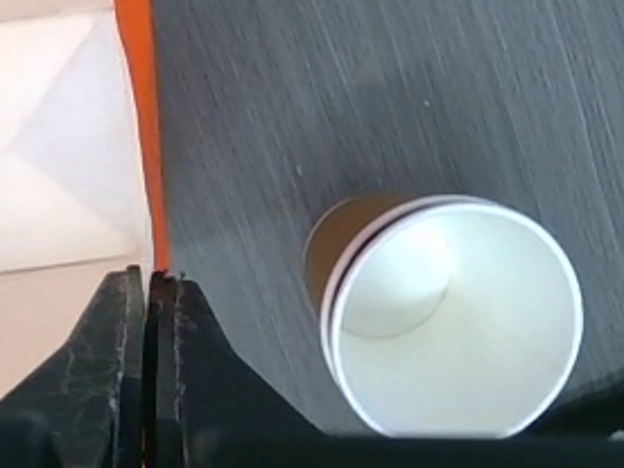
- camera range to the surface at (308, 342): 414 mm
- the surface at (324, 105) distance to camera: 393 mm
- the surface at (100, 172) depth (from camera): 363 mm
